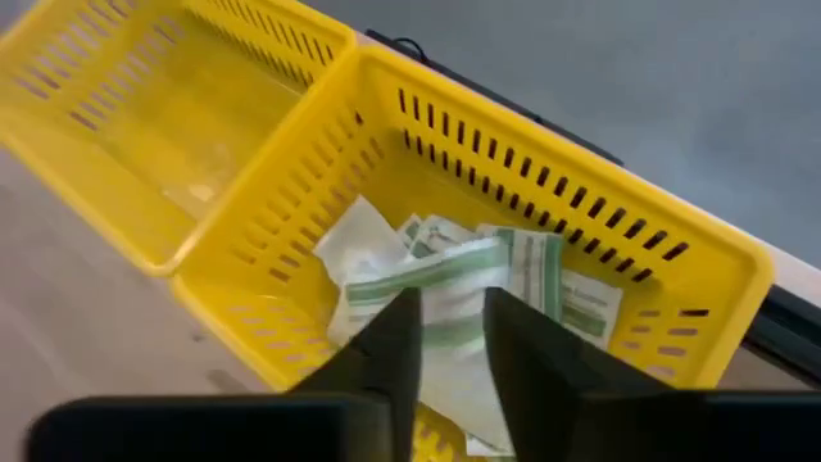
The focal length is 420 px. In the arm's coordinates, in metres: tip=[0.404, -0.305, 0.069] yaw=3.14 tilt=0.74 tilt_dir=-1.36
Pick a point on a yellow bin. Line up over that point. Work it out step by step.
Yellow bin: at (152, 85)
Where the gripper would land: (473, 331)
Gap right in the picture ≈ -0.174 m
Gap up in the picture ≈ 0.138 m
Picture right, in the arm's axes = (cos(yaw), sin(yaw)) = (cos(3.14), sin(3.14)) = (-1.000, 0.002)
Picture up, in the arm's axes = (-sin(yaw), cos(yaw)) = (-0.002, -1.000)
Move = gap right × picture right + gap up × picture up = -0.174 × (-1.000, 0.002) + 0.138 × (-0.002, -1.000) = (0.174, -0.138) m
Goal = tip + move = (0.404, -0.305) + (0.174, -0.138) = (0.578, -0.443) m
Length of the move = √(0.174² + (-0.138)²) = 0.222 m
Lined up before moving (within 0.02 m)? 0.222 ≥ 0.02, so no
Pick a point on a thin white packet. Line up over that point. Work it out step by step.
Thin white packet: at (592, 297)
Where the gripper would land: (473, 331)
Gap right in the picture ≈ 0.046 m
Gap up in the picture ≈ 0.013 m
Picture right, in the arm's axes = (cos(yaw), sin(yaw)) = (cos(3.14), sin(3.14)) = (-1.000, 0.002)
Picture up, in the arm's axes = (-sin(yaw), cos(yaw)) = (-0.002, -1.000)
Move = gap right × picture right + gap up × picture up = 0.046 × (-1.000, 0.002) + 0.013 × (-0.002, -1.000) = (-0.046, -0.013) m
Goal = tip + move = (0.404, -0.305) + (-0.046, -0.013) = (0.358, -0.318) m
Length of the move = √((-0.046)² + (-0.013)²) = 0.048 m
Lined up before moving (within 0.02 m)? 0.048 ≥ 0.02, so no
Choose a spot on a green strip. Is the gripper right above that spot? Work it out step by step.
Green strip: at (482, 258)
Where the gripper would land: (473, 331)
Gap right in the picture ≈ 0.005 m
Gap up in the picture ≈ 0.029 m
Picture right, in the arm's axes = (cos(yaw), sin(yaw)) = (cos(3.14), sin(3.14)) = (-1.000, 0.002)
Picture up, in the arm's axes = (-sin(yaw), cos(yaw)) = (-0.002, -1.000)
Move = gap right × picture right + gap up × picture up = 0.005 × (-1.000, 0.002) + 0.029 × (-0.002, -1.000) = (-0.005, -0.029) m
Goal = tip + move = (0.404, -0.305) + (-0.005, -0.029) = (0.399, -0.334) m
Length of the move = √((-0.005)² + (-0.029)²) = 0.029 m
Lined up (within 0.02 m)? 0.029 ≥ 0.02, so no
